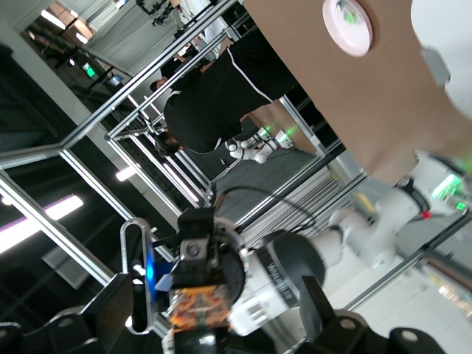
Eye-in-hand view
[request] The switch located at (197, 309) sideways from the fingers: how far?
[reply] Left 26 millimetres
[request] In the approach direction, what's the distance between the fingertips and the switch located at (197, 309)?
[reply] 93 millimetres
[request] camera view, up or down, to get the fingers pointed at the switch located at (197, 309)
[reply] Down
